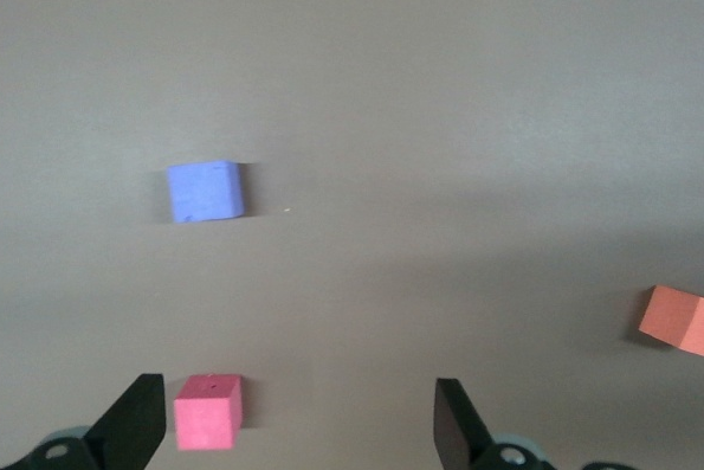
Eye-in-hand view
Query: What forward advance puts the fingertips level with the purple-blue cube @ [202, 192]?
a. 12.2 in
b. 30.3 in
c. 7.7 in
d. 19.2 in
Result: a. 12.2 in
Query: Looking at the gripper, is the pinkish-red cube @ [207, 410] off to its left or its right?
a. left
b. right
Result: a. left
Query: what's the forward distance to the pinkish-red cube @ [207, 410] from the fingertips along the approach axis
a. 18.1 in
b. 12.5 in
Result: b. 12.5 in
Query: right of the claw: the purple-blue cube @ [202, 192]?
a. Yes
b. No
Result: b. No
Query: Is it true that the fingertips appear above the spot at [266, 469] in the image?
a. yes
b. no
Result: a. yes
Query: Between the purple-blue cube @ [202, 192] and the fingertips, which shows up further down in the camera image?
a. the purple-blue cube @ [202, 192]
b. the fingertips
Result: b. the fingertips
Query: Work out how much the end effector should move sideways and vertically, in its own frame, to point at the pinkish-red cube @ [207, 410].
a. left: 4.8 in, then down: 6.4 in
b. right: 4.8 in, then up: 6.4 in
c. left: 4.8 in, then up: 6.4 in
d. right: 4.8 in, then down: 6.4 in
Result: a. left: 4.8 in, then down: 6.4 in
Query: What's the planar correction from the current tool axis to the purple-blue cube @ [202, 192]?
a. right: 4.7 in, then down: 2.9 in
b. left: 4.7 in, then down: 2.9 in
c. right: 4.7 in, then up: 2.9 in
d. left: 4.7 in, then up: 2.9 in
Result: d. left: 4.7 in, then up: 2.9 in
